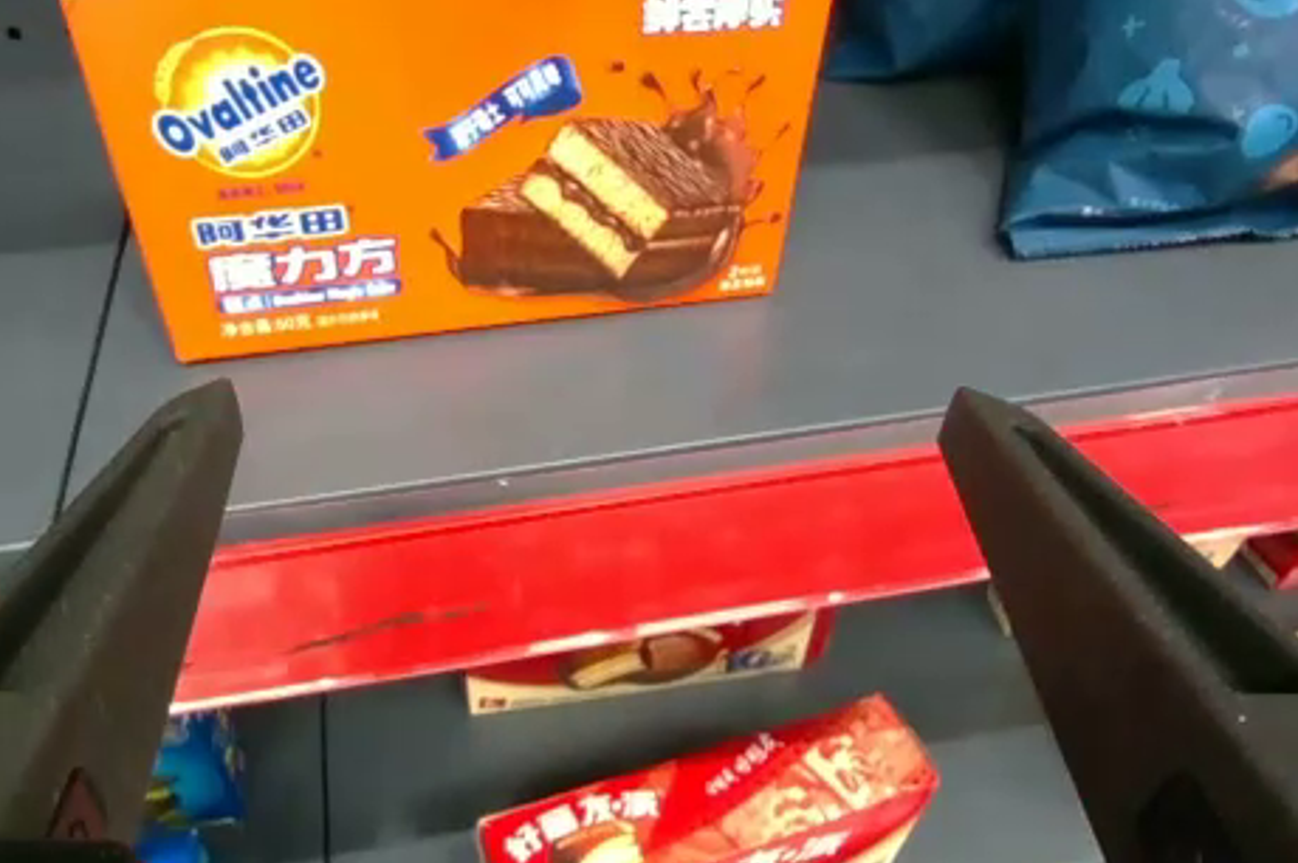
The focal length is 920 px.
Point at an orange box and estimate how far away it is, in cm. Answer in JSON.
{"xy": [452, 133], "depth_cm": 22.8}
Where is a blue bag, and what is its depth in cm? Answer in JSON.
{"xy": [1214, 77], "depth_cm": 26.3}
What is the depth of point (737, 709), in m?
0.634
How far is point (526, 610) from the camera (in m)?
0.241
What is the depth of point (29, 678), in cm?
7.6
